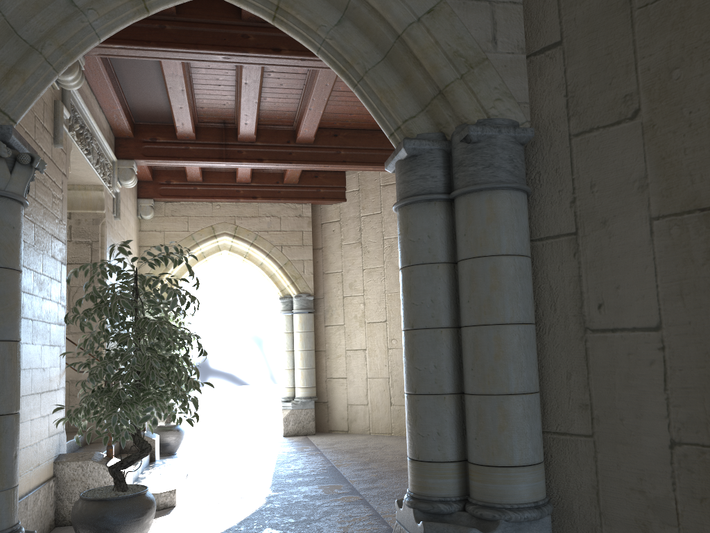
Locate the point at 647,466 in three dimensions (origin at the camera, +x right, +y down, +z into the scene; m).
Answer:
(0.90, 0.53, 1.88)

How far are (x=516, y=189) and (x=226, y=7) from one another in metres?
2.76

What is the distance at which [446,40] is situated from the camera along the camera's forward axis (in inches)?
84.3

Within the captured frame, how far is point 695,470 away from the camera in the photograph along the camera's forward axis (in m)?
1.78

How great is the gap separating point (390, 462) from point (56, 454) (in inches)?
110

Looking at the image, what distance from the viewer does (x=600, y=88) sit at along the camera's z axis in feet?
6.71

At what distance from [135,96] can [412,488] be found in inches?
181

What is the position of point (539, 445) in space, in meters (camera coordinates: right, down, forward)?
(0.62, 0.50, 2.05)

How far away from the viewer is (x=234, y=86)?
5.35 meters

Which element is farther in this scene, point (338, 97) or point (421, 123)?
point (338, 97)

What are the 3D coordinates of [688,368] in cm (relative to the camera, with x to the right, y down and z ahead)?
(98, 21, 180)

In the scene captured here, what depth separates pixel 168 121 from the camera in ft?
19.8

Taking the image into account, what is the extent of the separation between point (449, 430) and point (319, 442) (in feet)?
16.5

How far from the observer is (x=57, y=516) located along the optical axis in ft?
12.2

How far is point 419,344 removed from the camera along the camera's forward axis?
219cm

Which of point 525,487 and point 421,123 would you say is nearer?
point 525,487

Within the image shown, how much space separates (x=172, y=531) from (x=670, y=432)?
110 inches

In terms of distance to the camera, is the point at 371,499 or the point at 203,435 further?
the point at 203,435

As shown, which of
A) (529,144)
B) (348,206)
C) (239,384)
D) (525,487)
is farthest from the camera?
(239,384)

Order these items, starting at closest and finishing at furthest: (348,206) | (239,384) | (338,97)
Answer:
(338,97) → (348,206) → (239,384)

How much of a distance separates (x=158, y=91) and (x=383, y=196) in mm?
3109

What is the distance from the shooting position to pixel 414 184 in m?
2.24

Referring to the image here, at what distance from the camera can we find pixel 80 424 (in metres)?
3.22
